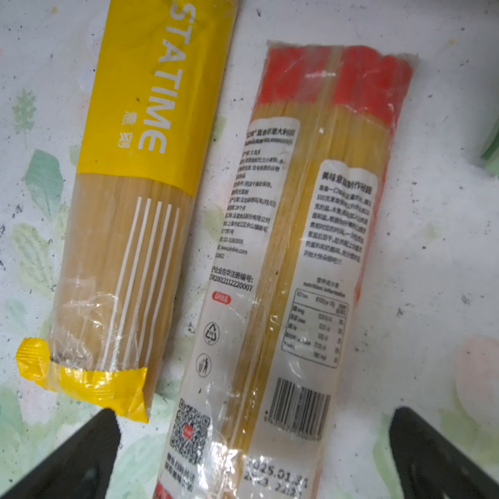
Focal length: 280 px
* **the yellow bag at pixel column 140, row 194 separation from fingertips:** 5 in.
